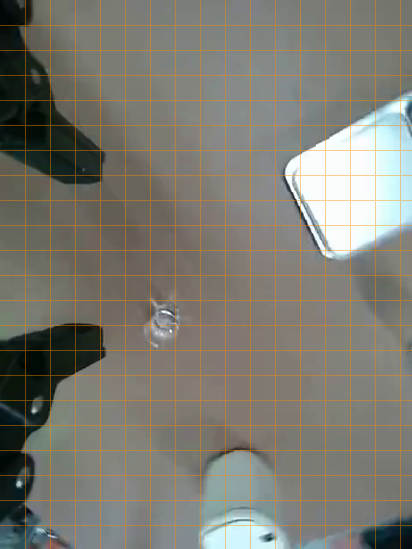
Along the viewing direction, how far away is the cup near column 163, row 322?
552 millimetres

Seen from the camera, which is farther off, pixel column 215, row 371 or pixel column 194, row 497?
pixel column 194, row 497

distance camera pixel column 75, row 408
644 millimetres

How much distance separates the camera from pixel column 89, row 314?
562 millimetres

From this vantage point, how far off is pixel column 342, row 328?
531 millimetres

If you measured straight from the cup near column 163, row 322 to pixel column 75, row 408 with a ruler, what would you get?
274 millimetres

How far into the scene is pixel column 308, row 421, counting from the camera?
605 millimetres

